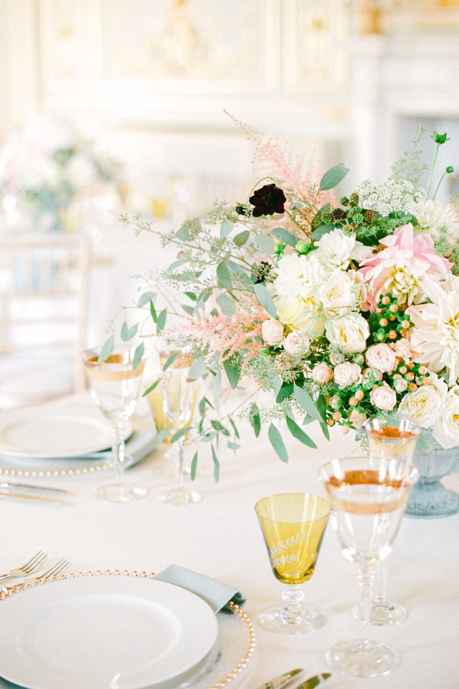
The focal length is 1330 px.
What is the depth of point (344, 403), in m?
1.45
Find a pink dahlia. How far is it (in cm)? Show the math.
Pixel: (403, 267)
Edges: (369, 287), (434, 248)
Apparent size = √((434 − 369)² + (287 − 248)²) = 76 px
Actual size ≈ 8.1 cm
Distance = focal length × actual size ÷ apparent size = 1330 × 8.1 ÷ 76 = 141.8 cm
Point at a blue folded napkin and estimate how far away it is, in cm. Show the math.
Pixel: (202, 587)
Edges: (163, 569), (242, 604)
Apparent size = √((242 − 163)² + (604 − 569)²) = 86 px
Actual size ≈ 8.7 cm
Distance = focal length × actual size ÷ apparent size = 1330 × 8.7 ÷ 86 = 134.5 cm
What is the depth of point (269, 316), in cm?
148.0
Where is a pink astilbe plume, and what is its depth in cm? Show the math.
Pixel: (288, 167)
Edges: (226, 113), (333, 202)
Apparent size = √((333 − 226)² + (202 − 113)²) = 139 px
Actual size ≈ 16.0 cm
Distance = focal length × actual size ÷ apparent size = 1330 × 16.0 ÷ 139 = 153.1 cm
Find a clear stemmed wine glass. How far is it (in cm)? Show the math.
Pixel: (366, 544)
Edges: (360, 676), (369, 459)
Apparent size = √((369 − 360)² + (676 − 459)²) = 217 px
Actual size ≈ 19.9 cm
Distance = focal length × actual size ÷ apparent size = 1330 × 19.9 ÷ 217 = 122.0 cm
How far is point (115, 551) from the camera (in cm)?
147.7
